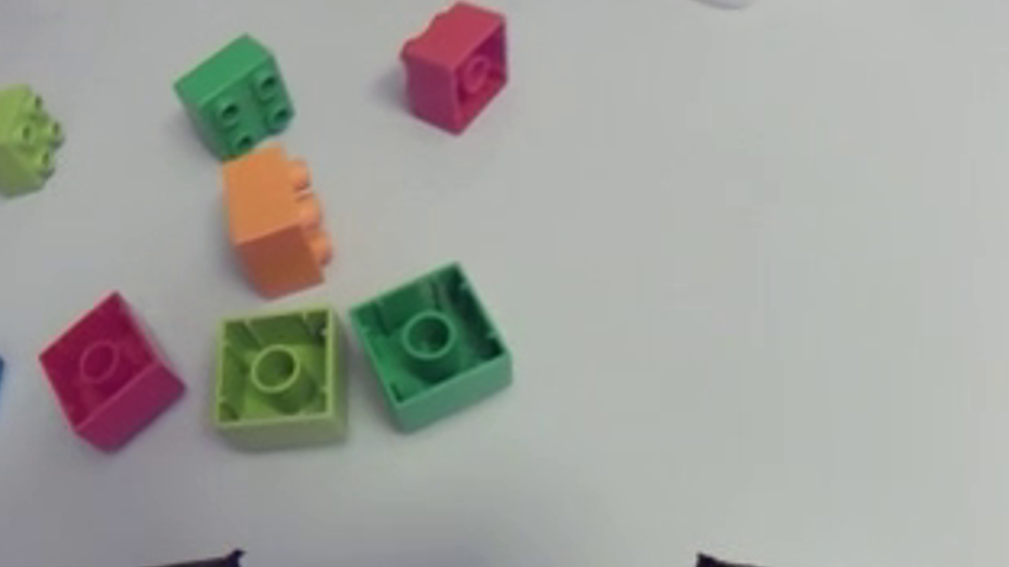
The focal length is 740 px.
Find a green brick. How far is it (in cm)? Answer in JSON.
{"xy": [436, 355], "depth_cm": 18.5}
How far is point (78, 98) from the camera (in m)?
0.263
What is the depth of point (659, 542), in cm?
18.2
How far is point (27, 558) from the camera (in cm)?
18.8
